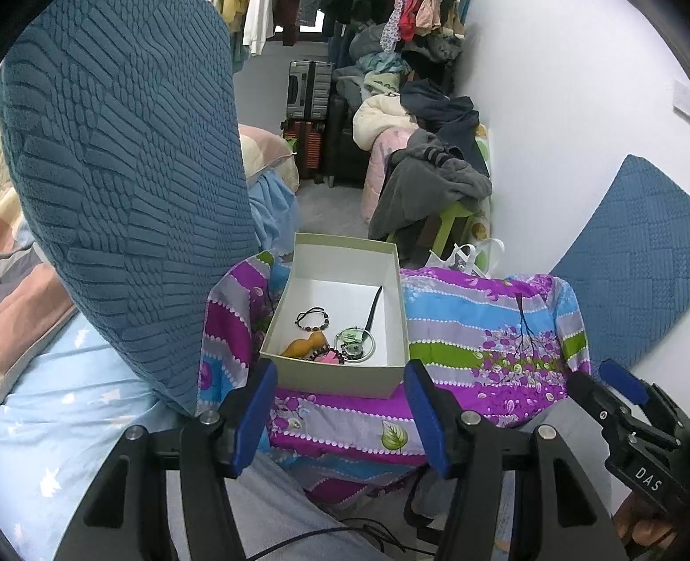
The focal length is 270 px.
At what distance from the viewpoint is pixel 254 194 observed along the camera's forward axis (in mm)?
539

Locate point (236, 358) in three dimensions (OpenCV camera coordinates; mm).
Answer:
(-132, 94, 306)

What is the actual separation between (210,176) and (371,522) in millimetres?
839

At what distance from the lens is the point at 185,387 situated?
0.242 m

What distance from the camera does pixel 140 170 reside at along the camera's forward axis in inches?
6.77

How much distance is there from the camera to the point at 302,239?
473 mm

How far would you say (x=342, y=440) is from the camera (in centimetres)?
32.2

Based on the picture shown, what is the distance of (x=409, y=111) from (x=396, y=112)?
0.249ft

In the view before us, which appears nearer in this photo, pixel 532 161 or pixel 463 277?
pixel 463 277

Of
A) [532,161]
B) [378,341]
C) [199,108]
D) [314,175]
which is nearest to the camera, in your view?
[199,108]

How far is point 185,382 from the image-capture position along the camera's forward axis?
9.68 inches

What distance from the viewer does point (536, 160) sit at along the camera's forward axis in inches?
28.29

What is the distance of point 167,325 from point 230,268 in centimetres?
17.7

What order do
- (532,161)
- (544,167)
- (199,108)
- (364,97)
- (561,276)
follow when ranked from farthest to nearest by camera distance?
(364,97), (532,161), (544,167), (561,276), (199,108)

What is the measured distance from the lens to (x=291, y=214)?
2.374ft

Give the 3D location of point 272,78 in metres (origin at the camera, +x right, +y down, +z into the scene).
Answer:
(-0.579, -1.662, 1.736)

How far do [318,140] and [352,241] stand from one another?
1.419 m

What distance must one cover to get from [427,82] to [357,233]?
2.876 feet

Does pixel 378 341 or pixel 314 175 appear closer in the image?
pixel 378 341

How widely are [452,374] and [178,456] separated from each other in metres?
0.435

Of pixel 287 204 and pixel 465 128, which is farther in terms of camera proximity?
pixel 465 128

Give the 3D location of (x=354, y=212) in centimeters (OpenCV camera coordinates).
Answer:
(5.6, -40.4, 159.4)

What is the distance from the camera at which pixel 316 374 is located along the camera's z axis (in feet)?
1.049
